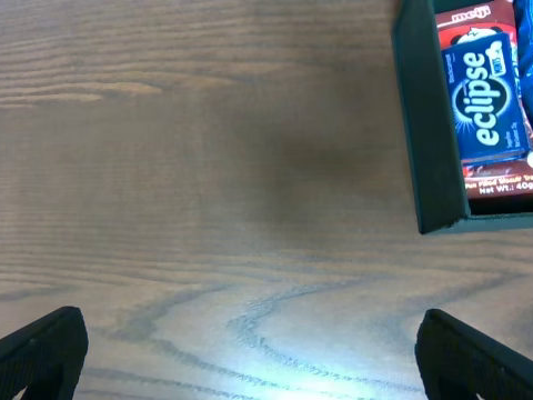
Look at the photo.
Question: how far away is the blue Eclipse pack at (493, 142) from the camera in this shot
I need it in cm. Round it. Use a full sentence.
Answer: From the lens, the blue Eclipse pack at (493, 142) is about 21 cm away.

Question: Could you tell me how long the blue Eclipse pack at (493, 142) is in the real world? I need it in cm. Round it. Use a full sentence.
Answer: Measured end to end, the blue Eclipse pack at (493, 142) is approximately 8 cm.

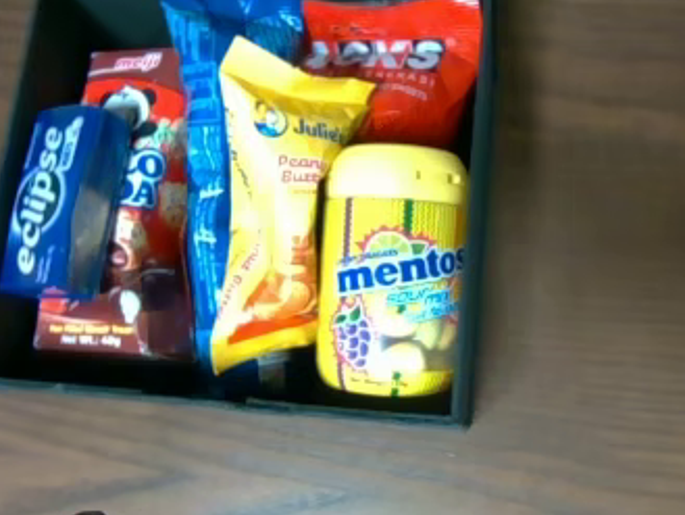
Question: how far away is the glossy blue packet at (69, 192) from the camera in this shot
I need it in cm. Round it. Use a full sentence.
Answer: From the lens, the glossy blue packet at (69, 192) is about 26 cm away.

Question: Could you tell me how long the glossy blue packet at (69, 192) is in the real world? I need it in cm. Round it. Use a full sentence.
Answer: Measured end to end, the glossy blue packet at (69, 192) is approximately 8 cm.

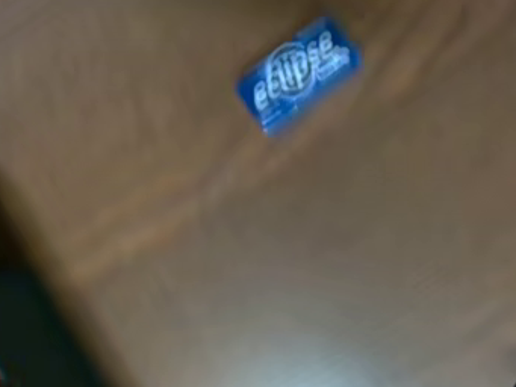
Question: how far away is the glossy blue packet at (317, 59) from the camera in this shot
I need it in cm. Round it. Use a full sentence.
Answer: From the lens, the glossy blue packet at (317, 59) is about 31 cm away.

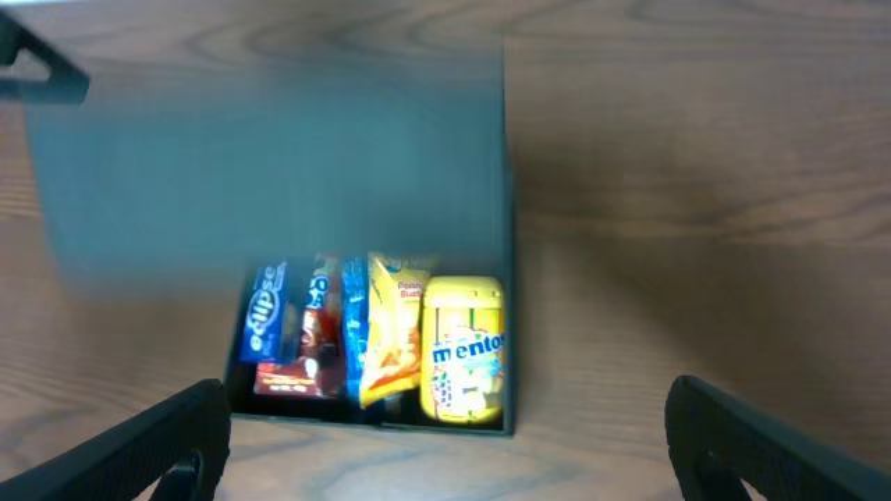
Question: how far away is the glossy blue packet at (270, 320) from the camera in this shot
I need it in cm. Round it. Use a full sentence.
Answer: From the lens, the glossy blue packet at (270, 320) is about 33 cm away.

